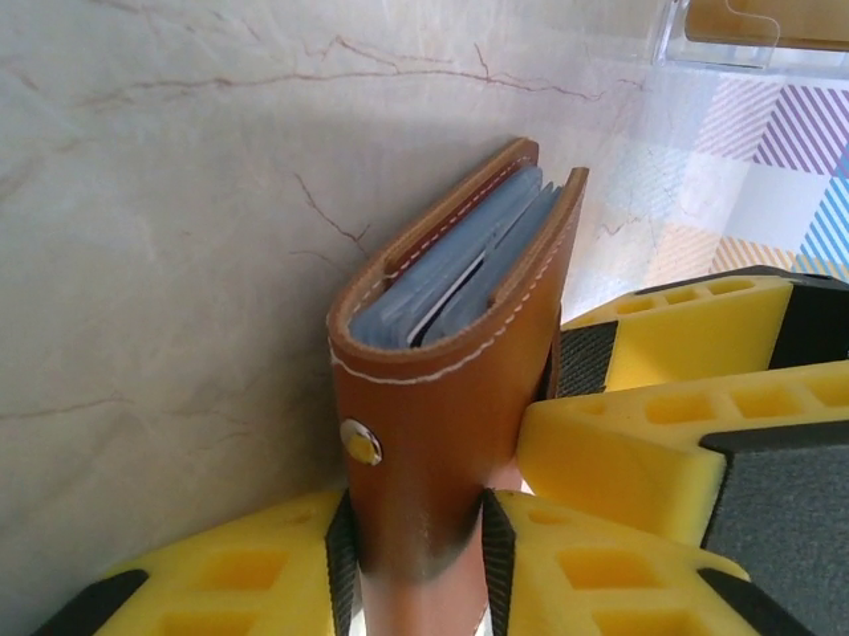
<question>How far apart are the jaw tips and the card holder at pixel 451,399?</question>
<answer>about 36 millimetres</answer>
